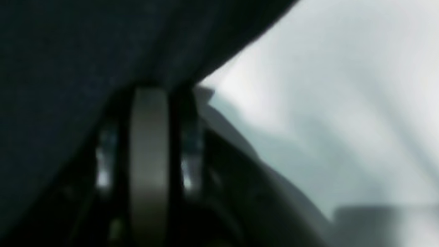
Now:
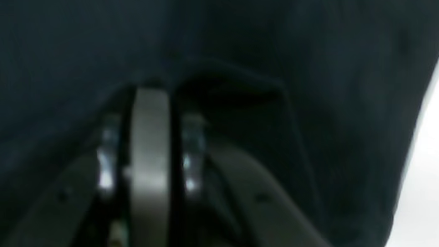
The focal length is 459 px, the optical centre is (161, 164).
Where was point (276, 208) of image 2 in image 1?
on the gripper
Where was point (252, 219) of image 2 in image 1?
on the gripper
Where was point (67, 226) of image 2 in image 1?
on the gripper
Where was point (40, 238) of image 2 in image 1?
on the gripper
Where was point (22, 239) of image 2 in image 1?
on the gripper
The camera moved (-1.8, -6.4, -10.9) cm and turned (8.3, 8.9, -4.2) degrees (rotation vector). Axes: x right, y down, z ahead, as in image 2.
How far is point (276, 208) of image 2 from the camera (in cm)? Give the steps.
Match in image 1: it moves with the camera, so can't triangulate
Depth ~ 8.0 cm
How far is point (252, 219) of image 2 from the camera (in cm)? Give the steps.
Match in image 1: it moves with the camera, so can't triangulate
Depth ~ 7.6 cm
